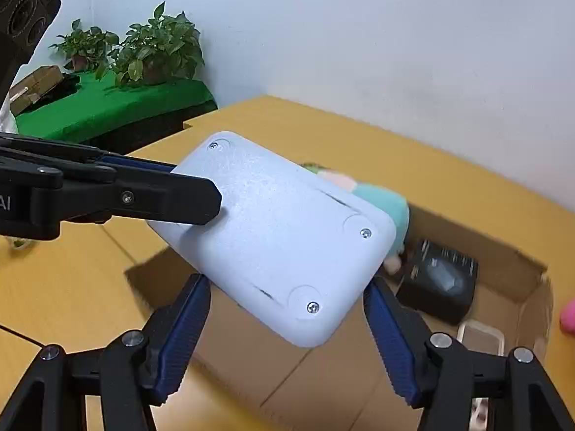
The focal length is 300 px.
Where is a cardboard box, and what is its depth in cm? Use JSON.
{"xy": [331, 394], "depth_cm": 25.8}
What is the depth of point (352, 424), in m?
0.228
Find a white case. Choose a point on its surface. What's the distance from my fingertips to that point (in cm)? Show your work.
Where the fingertips would meet: at (284, 280), depth ≈ 12.9 cm
White case: at (293, 246), depth ≈ 11.2 cm
Ahead = object depth − fingertip depth = 11.2 − 12.9 = -1.7 cm
Right of the fingertips ≈ 0.3 cm
Down from the fingertips ≈ -1.8 cm
Distance = √(ahead² + right² + down²) = √((-1.7)² + 0.3² + (-1.8)²) = 2.5 cm
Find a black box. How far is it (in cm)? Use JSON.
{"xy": [440, 277], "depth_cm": 33.4}
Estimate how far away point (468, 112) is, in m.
0.708
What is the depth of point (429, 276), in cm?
33.5
